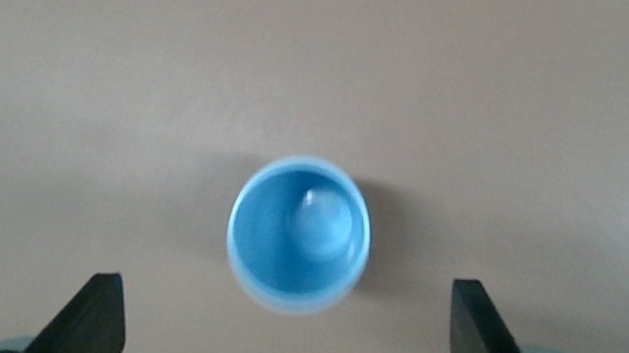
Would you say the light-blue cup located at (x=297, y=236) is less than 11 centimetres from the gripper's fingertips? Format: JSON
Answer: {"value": false}
